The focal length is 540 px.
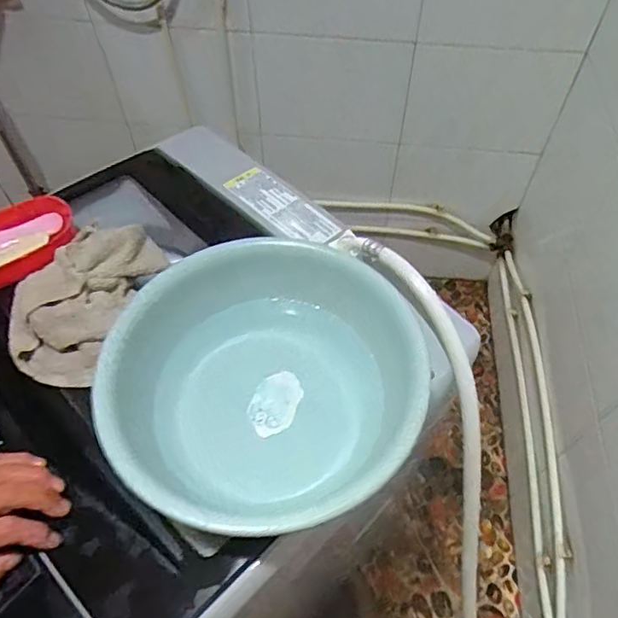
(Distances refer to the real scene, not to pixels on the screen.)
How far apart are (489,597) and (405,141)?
1.010 m

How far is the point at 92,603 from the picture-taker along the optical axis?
0.424 m

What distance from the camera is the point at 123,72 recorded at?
114.8 centimetres

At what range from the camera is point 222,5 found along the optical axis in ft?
3.596

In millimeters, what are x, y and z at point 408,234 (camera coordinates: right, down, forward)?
(264, -199, 1415)

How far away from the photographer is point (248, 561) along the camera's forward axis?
43.1 centimetres

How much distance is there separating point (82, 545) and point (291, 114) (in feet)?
3.214

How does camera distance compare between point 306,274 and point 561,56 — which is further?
point 561,56

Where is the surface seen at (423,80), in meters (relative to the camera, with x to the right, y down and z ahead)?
(0.238, -0.473, 1.093)

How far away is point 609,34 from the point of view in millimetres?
957

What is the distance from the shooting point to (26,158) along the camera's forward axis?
53.10 inches

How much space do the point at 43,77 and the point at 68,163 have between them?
0.289 metres

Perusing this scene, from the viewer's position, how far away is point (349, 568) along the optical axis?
1208 millimetres

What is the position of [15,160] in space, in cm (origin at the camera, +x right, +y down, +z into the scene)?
(-74.2, -37.8, 135.7)

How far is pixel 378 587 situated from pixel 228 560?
0.898m

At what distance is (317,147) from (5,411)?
916mm

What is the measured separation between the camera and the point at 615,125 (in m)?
1.078

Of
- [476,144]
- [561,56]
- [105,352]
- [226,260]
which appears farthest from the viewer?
[476,144]

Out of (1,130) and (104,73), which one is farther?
(1,130)

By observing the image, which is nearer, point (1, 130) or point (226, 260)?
point (226, 260)

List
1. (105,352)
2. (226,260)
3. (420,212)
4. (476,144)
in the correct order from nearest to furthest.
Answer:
(105,352), (226,260), (476,144), (420,212)

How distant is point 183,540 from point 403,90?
3.233 ft

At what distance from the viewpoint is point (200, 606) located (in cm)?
41.6
